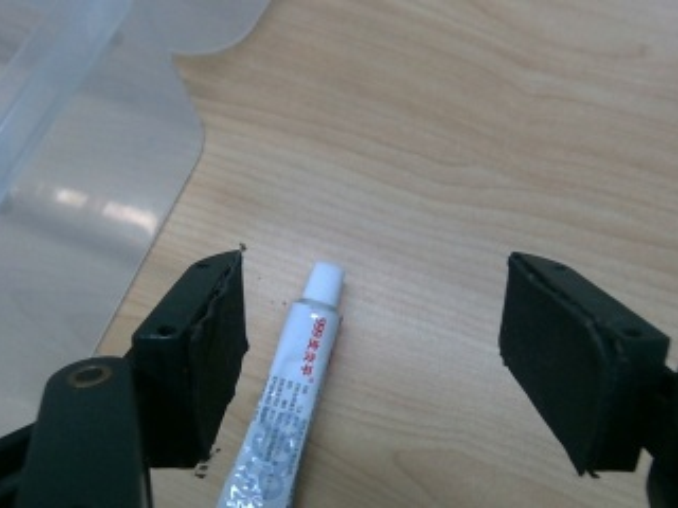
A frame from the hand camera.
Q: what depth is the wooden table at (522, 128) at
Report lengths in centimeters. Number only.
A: 22.1
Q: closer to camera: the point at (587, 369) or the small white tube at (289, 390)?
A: point at (587, 369)
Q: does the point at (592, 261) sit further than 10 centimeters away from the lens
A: yep
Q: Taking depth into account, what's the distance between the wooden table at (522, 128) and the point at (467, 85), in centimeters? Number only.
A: 3.4
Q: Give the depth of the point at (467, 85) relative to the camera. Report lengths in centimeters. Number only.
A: 22.9
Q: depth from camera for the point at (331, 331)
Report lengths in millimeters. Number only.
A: 178
